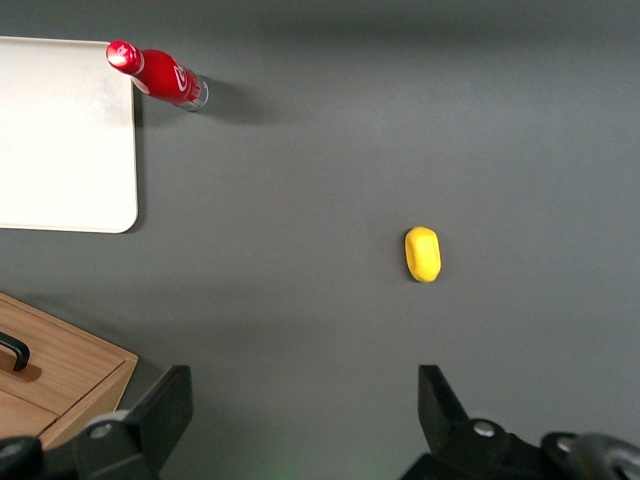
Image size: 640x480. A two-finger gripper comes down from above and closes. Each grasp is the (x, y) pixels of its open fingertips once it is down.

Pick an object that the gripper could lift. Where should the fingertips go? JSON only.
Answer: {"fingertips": [[399, 256], [442, 249]]}

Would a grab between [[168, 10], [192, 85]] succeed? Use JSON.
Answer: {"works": false, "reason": "misses"}

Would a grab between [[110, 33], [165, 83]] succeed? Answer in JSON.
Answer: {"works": true}

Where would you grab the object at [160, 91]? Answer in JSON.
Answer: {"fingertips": [[134, 91], [154, 47]]}

